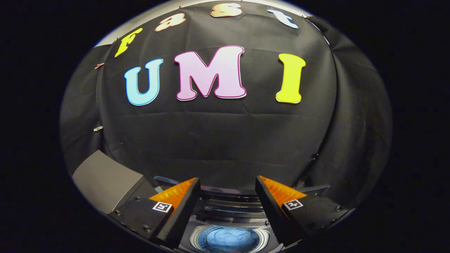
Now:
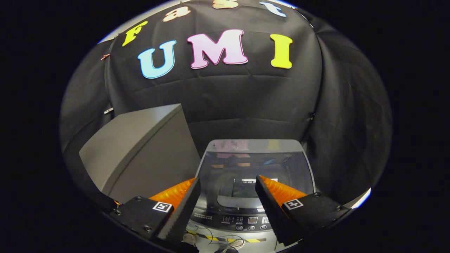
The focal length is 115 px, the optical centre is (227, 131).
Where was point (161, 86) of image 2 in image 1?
[146, 116]
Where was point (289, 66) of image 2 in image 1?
[298, 100]
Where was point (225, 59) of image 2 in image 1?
[217, 91]
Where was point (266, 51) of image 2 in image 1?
[271, 79]
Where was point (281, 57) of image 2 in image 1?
[289, 88]
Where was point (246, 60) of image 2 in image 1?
[243, 93]
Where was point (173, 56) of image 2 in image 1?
[158, 79]
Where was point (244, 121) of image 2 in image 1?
[236, 164]
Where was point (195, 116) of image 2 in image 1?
[181, 154]
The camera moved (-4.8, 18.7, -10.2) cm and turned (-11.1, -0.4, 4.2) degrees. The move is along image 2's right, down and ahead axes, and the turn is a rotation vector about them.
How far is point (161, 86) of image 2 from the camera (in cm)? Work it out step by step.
In image 1: (146, 116)
Lens distortion: too large to triangulate
Estimated depth ≈ 66.8 cm
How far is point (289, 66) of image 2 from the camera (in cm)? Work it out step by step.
In image 1: (298, 100)
Lens distortion: too large to triangulate
Estimated depth ≈ 57.5 cm
